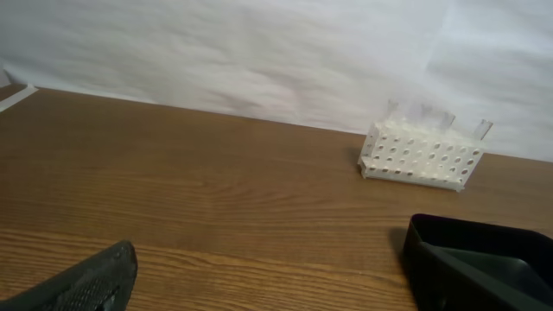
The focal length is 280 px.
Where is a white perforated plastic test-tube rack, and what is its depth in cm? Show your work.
Pixel: (411, 154)
Endpoints: (366, 140), (480, 157)
Span in pixels = sqrt((480 - 366)^2 + (157 - 140)^2) = 115 px
Physical span ≈ 18.2 cm
Distance = focal length * physical span / span in pixels = 280 * 18.2 / 115 = 44.3 cm
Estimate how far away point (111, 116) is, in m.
0.56
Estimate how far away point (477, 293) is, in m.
0.07
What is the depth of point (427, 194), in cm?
46.4
